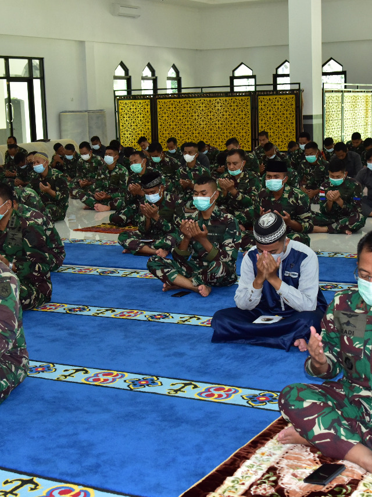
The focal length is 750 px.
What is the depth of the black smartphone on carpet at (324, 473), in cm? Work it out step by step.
Edge pixels: (303, 480), (345, 466)
Physical size ~ 15.6 cm
Apparent size = sqrt((345 - 303)**2 + (480 - 466)**2) = 44 px
Depth = focal length * physical size / apparent size = 750 * 15.6 / 44 = 265.9 cm
